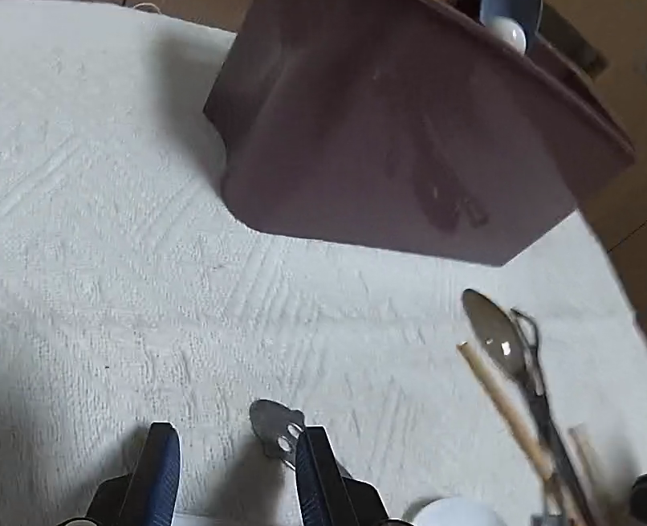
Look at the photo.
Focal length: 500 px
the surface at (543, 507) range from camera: 0.186 m
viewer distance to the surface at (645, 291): 0.750 m
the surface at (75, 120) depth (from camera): 0.164 m
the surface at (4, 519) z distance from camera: 0.084 m
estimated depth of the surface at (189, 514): 0.111 m
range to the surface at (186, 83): 0.214 m
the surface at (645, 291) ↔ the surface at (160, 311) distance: 0.879 m
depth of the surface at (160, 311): 0.140 m
